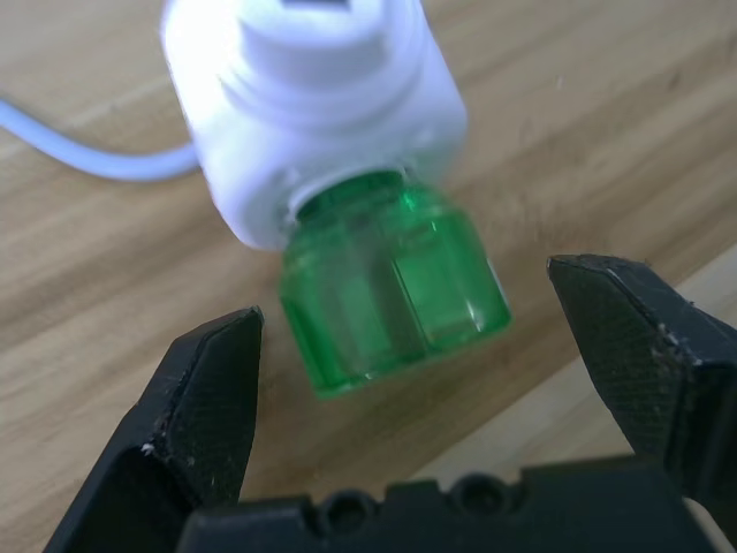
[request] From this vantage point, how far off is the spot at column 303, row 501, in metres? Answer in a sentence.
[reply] The depth at the spot at column 303, row 501 is 0.060 m.
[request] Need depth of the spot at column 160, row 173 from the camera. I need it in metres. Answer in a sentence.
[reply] The depth at the spot at column 160, row 173 is 0.116 m.
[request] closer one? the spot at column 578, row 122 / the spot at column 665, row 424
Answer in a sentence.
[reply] In the depth comparison of the spot at column 578, row 122 and the spot at column 665, row 424, the closer one is the spot at column 665, row 424.
